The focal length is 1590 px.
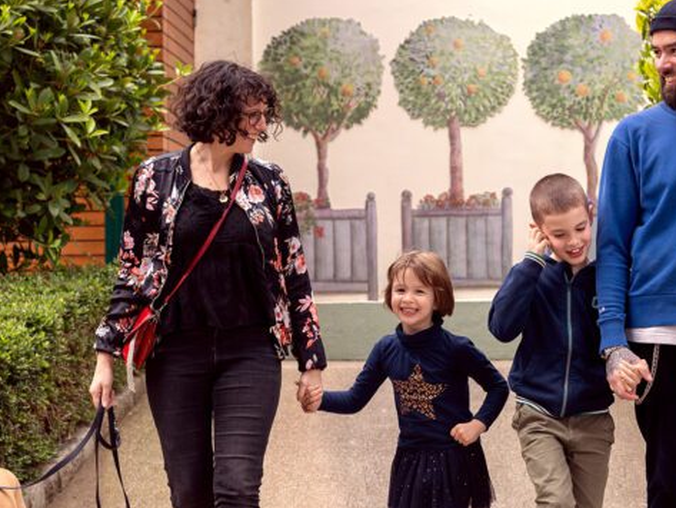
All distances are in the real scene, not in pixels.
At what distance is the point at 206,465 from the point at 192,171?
94 cm

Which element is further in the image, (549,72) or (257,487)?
(549,72)

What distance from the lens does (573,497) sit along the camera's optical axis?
5.15m

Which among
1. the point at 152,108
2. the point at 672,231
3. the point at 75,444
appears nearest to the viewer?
the point at 672,231

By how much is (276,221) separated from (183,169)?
0.34m

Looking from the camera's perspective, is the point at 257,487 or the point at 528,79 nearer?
the point at 257,487

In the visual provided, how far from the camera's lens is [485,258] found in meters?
13.3

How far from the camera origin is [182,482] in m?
5.11

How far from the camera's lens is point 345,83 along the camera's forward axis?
44.1 feet

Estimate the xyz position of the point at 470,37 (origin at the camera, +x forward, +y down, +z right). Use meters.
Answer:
(13.42, -1.82, 1.12)

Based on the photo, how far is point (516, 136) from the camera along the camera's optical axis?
527 inches

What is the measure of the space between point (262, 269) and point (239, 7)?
8.85 metres

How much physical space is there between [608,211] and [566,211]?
16cm

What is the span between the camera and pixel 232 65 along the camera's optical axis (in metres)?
5.14

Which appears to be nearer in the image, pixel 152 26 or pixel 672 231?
pixel 672 231

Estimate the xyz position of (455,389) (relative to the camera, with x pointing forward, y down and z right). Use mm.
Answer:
(5381, 462, 398)

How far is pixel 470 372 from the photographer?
536 cm

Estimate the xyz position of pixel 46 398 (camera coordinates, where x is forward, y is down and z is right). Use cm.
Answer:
(788, 71, -142)

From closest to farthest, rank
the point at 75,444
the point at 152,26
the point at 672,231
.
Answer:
the point at 672,231 → the point at 75,444 → the point at 152,26

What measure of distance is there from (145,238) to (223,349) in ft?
1.42

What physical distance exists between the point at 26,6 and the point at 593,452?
480cm

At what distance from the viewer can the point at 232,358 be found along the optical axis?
16.6 feet

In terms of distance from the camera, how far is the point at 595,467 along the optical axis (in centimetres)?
515
